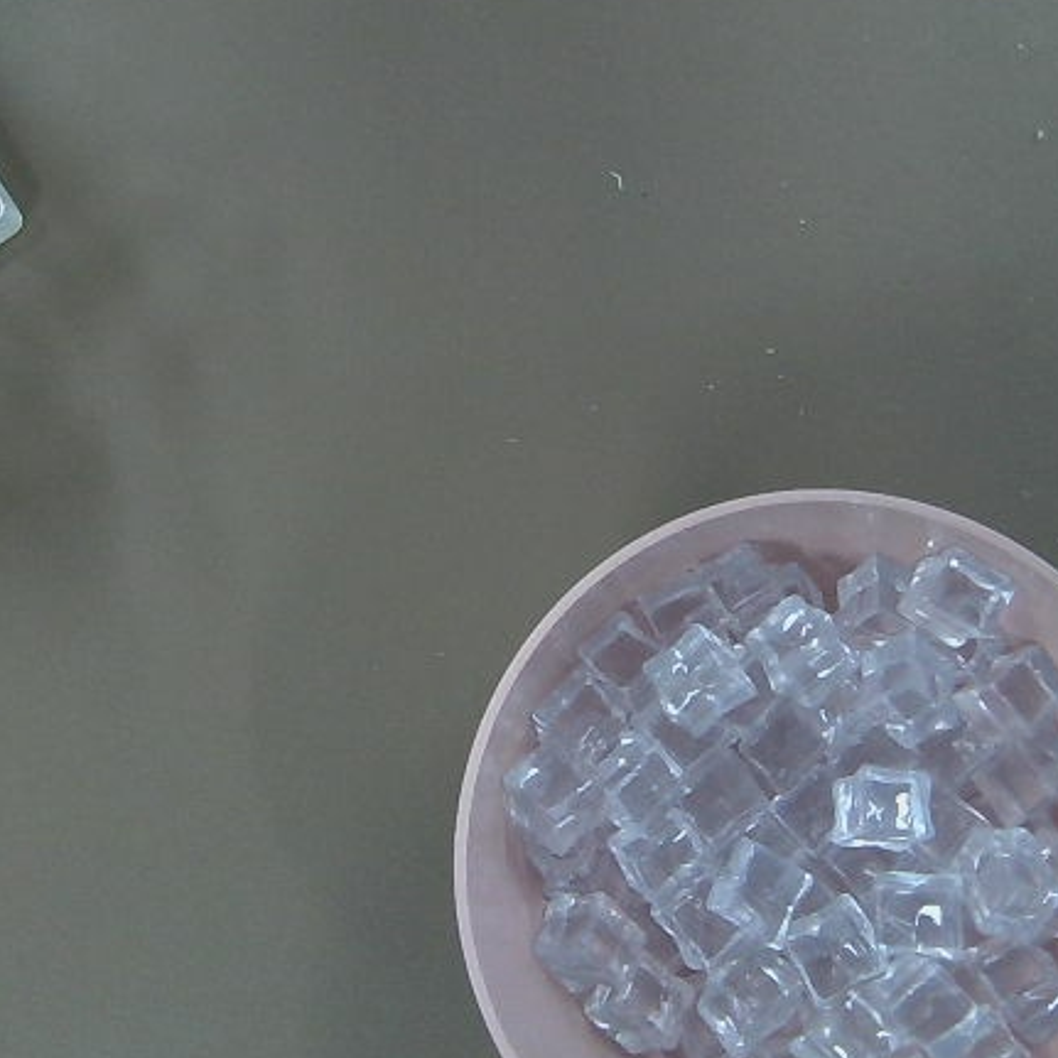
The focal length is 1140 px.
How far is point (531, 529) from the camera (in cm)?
40.9
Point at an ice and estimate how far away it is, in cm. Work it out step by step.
Pixel: (953, 597)
Edge pixels: (915, 573), (997, 622)
Size in the image = √((997 − 915)² + (622 − 573)²) = 96 px
True size ≈ 2.6 cm
Distance = focal length × true size ÷ size in the image = 1140 × 2.6 ÷ 96 = 30.9 cm
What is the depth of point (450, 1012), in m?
0.391
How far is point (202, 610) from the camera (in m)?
0.411
